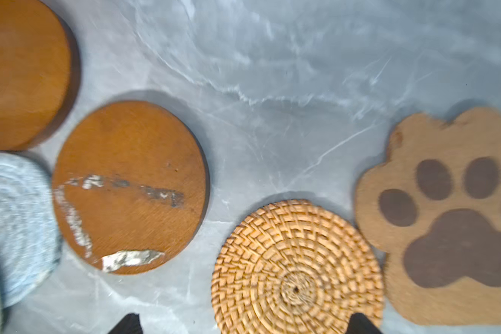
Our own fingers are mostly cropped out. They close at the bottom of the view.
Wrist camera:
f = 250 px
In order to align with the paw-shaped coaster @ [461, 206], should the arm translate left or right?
right
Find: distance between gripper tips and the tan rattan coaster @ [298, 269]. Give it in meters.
0.075
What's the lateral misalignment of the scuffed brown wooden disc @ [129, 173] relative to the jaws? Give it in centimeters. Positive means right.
-7.7
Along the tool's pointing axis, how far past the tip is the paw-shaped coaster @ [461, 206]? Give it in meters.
0.066
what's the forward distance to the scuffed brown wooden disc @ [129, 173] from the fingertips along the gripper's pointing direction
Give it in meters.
0.093
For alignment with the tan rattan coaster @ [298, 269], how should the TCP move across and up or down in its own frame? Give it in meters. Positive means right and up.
(0.033, -0.032)
